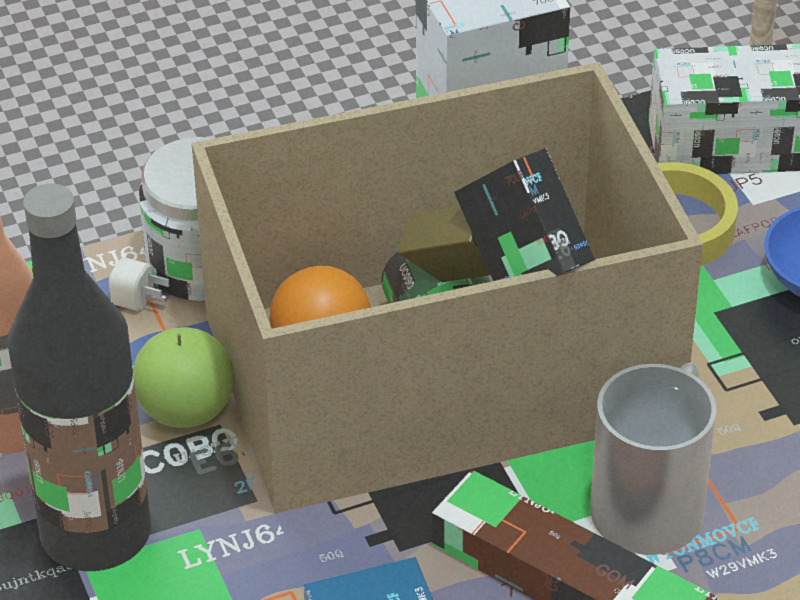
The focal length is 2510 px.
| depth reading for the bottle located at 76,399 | 5.1 feet. |
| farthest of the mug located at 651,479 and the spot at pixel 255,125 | The spot at pixel 255,125. |
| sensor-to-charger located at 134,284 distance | 6.0 feet. |
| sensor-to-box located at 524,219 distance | 5.4 feet. |
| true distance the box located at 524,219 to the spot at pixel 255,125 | 6.0 feet. |
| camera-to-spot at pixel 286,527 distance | 5.6 feet. |
